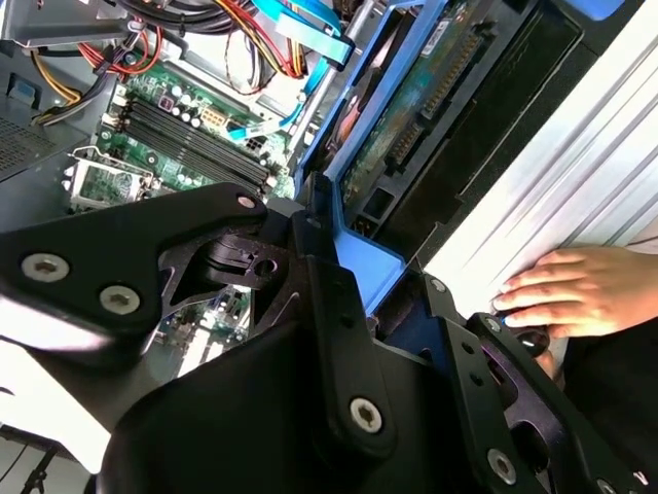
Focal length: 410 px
Question: Which has the lower depth value, the point at (652,247) or the point at (191,116)? Tell me briefly.
Answer: The point at (191,116), by the look of it.

Question: quick q: the point at (516,393) under 60 mm from the cam?
Answer: No.

Question: The point at (216,33) vs the point at (501,206), which is nearer the lens? Tell me briefly.
Answer: The point at (216,33) is closer to the camera.

Question: Estimate depth: the point at (190,457). [mm] Tell me briefly.
Answer: It's about 54 mm away.

Question: Tell me how far it is between the point at (652,247) and the point at (516,393). [mm] Tell me briefly.
Answer: Best guess: 447 mm.

Question: The point at (480,273) — depth? [mm] Tell me briefly.
Answer: 454 mm.

